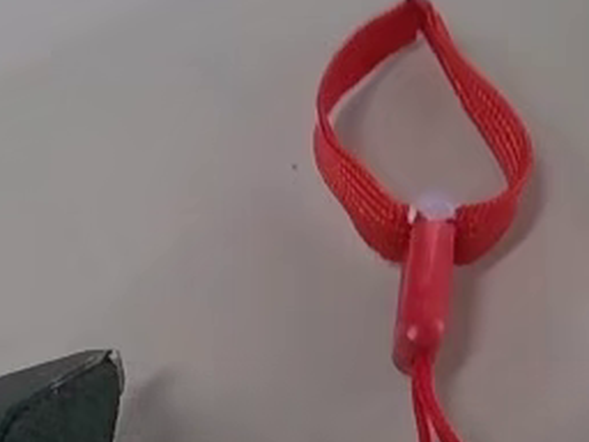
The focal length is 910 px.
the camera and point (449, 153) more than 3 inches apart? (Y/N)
Y.

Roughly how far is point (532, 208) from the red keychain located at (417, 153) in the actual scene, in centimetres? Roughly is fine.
2 centimetres.

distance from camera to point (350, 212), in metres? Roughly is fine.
0.12 metres.

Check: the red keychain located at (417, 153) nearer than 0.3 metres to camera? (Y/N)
Y.

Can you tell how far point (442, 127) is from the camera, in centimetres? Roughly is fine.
13 centimetres.

